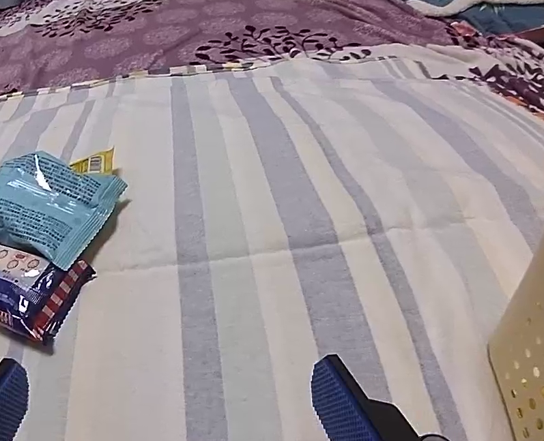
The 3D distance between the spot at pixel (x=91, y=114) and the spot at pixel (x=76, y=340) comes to 28 cm.
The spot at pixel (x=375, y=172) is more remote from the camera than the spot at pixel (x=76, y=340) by 11 cm.
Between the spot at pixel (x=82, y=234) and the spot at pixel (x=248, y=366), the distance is 12 cm.
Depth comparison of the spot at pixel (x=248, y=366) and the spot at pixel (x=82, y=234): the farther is the spot at pixel (x=82, y=234).
